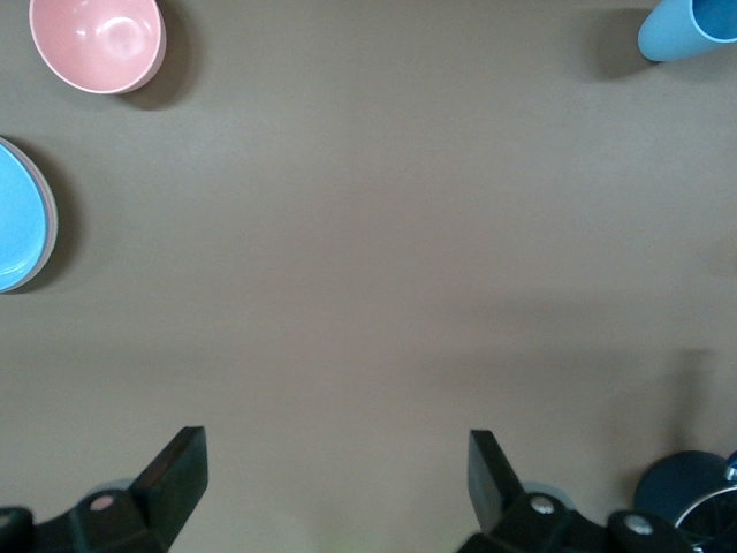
the point at (244, 266) ↔ the blue dish at (17, 220) distance (millimetres) = 284
measured depth of the point at (93, 152) (millimetres) = 540
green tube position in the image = can't see any green tube
depth of the point at (526, 478) (millimetres) = 618
